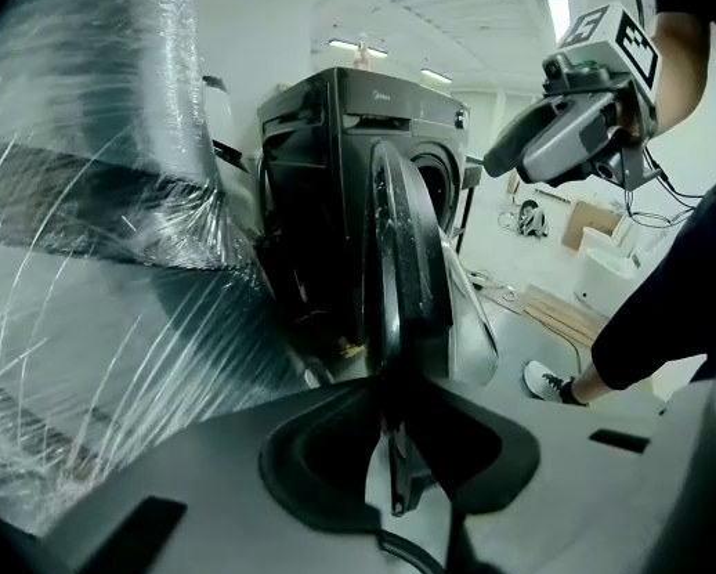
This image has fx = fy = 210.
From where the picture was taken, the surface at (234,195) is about 0.82 m away.
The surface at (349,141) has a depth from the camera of 0.36 m.
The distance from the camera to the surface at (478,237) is 2.11 m.
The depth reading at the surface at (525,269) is 1.63 m.
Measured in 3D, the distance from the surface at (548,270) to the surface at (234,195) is 2.61 m.
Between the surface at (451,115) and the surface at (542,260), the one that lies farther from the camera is the surface at (542,260).
